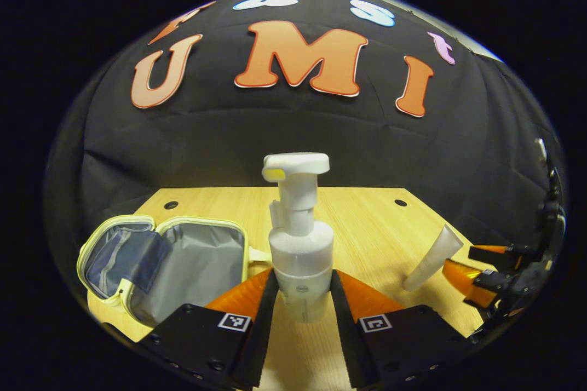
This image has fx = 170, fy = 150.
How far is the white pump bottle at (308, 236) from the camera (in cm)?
10.9
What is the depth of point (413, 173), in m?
0.644
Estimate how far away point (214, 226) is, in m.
0.358
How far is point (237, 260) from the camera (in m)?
0.335
